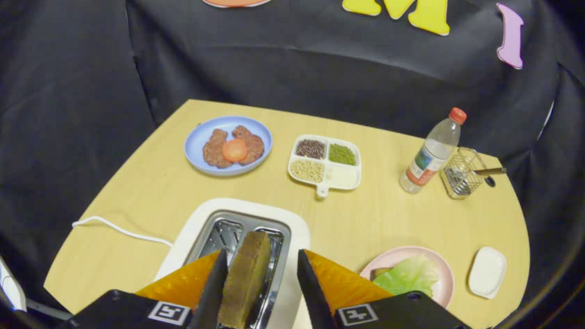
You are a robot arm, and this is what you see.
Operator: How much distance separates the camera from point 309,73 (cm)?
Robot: 65.0 cm
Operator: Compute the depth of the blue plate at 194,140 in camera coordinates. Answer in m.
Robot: 0.489 m
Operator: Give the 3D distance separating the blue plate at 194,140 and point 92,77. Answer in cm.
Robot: 47.6 cm
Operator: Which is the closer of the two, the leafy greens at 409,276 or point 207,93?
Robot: the leafy greens at 409,276
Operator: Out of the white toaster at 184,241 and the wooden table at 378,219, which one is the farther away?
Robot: the wooden table
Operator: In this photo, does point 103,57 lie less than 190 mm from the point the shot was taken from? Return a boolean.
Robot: false
